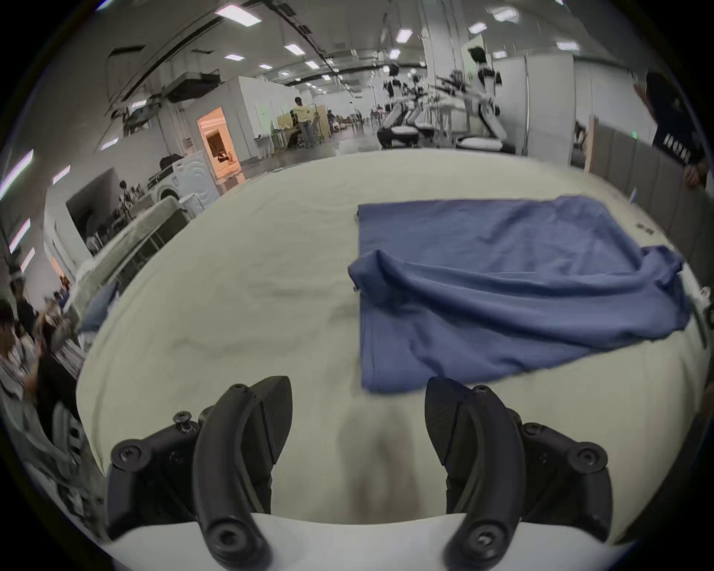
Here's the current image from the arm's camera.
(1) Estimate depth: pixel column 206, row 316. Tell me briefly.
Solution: The z-distance from the camera to pixel column 206, row 316 is 8.7 in.
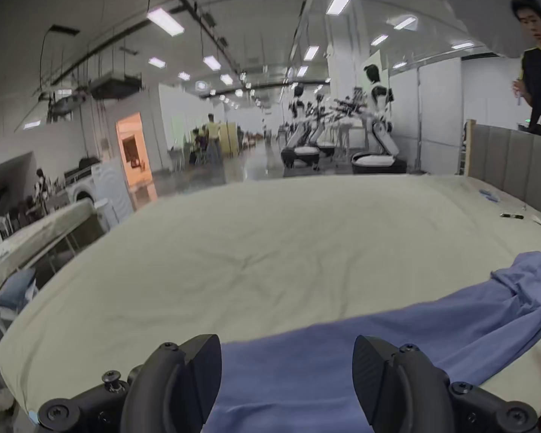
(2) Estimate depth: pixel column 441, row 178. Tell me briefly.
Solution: The z-distance from the camera to pixel column 441, row 178 is 37.9 in.
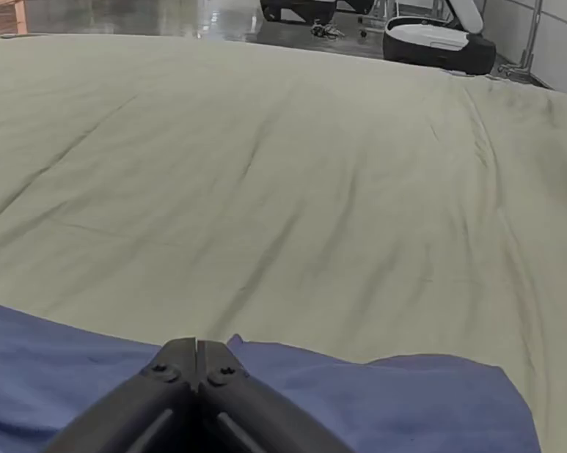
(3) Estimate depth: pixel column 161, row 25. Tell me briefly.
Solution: The z-distance from the camera to pixel column 161, row 25 is 134.2 in.
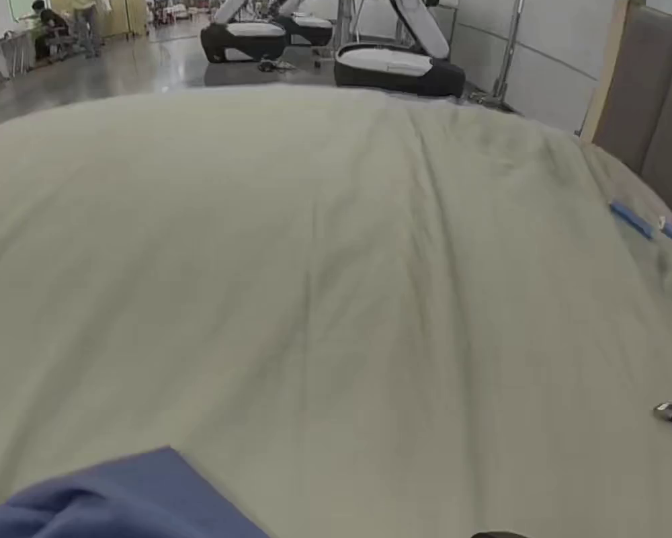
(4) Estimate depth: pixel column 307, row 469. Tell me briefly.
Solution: The z-distance from the camera to pixel column 307, row 469 is 5.2 in.
